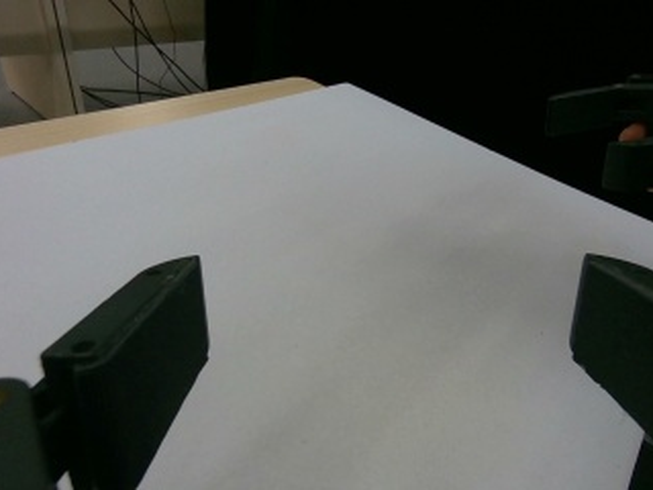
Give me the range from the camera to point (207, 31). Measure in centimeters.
144.9 cm
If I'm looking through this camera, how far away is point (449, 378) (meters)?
0.279 m
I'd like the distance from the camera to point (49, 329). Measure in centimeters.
26.8 cm
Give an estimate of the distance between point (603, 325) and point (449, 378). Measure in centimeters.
20.7 cm
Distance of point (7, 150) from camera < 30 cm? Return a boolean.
False
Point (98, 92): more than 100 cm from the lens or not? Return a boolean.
True
